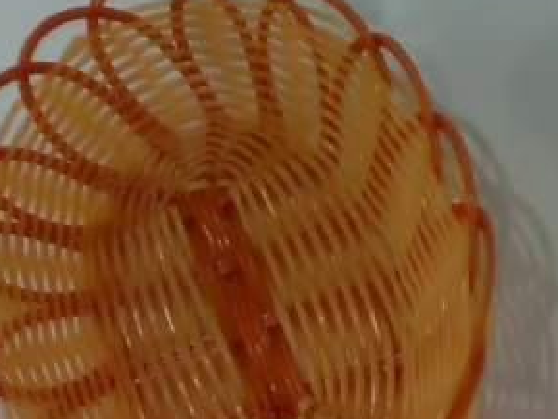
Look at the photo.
1. What depth does the camera see the spot at pixel (6, 245) at?
12.6 in.
2. Can you tell how far the spot at pixel (468, 66) is from the camera?
14.5 in.
3. Could you check if the spot at pixel (487, 262) is closer to the camera than 7 in? (Y/N)
N.
